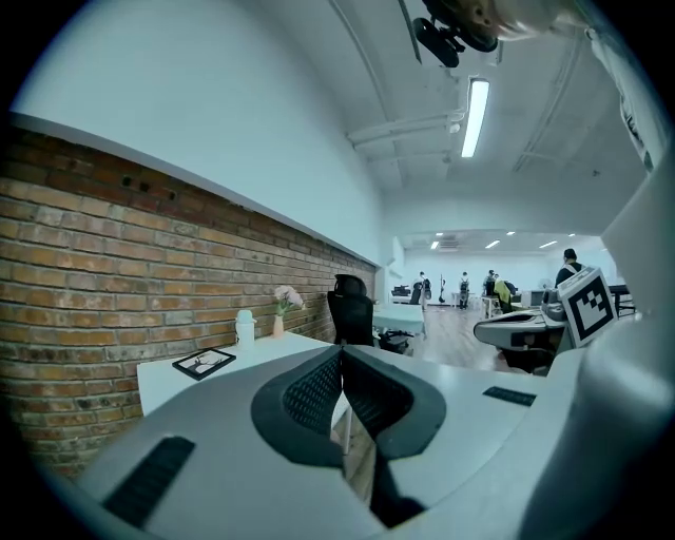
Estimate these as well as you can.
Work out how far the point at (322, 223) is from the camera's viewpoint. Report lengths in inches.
approx. 44.0 inches
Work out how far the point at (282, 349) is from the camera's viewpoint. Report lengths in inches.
approx. 26.9 inches
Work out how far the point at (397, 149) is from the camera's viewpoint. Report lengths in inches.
approx. 78.6 inches
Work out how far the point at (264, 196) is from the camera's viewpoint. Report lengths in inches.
approx. 26.2 inches
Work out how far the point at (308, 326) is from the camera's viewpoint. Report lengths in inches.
approx. 46.0 inches
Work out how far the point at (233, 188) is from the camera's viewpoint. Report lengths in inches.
approx. 20.7 inches
